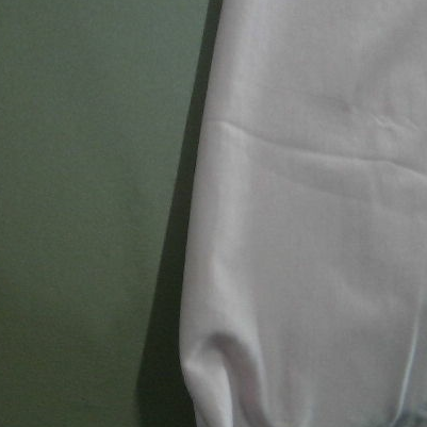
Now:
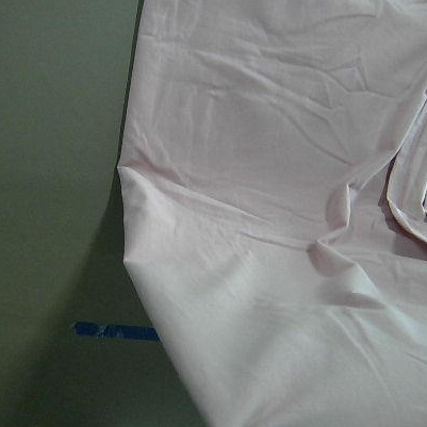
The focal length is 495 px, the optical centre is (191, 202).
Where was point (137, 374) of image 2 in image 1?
out of view
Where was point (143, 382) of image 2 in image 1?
out of view
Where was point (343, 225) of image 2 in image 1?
out of view
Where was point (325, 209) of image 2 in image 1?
out of view
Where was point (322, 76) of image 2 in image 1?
out of view
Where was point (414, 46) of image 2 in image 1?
out of view
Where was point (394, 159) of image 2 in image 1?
out of view
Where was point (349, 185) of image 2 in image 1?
out of view
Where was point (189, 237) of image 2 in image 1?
out of view
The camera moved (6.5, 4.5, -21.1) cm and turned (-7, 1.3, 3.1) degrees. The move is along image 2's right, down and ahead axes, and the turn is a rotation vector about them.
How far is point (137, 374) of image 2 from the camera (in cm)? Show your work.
Match in image 1: out of view, so can't triangulate
Depth by eye ≈ 38.7 cm
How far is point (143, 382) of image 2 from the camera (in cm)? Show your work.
Match in image 1: out of view, so can't triangulate
Depth by eye ≈ 38.8 cm
